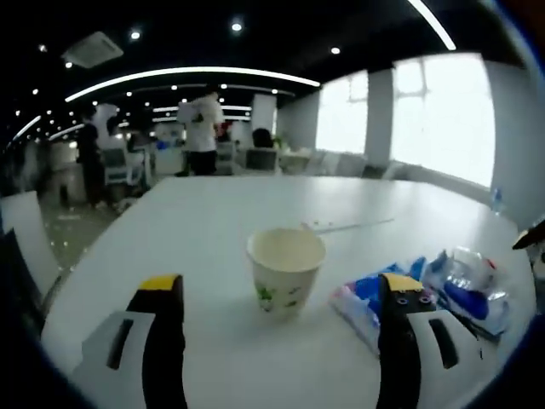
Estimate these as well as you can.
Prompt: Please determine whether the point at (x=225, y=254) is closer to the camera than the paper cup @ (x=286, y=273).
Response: No.

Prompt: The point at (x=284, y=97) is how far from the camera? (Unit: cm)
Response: The depth is 548.7 centimetres.

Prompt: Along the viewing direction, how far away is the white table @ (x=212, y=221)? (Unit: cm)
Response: Approximately 36.5 centimetres.

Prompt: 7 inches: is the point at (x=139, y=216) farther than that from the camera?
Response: Yes.

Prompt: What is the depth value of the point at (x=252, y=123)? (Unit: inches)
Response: Roughly 202.7 inches from the viewpoint.

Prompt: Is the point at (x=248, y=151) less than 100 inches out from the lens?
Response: Yes.

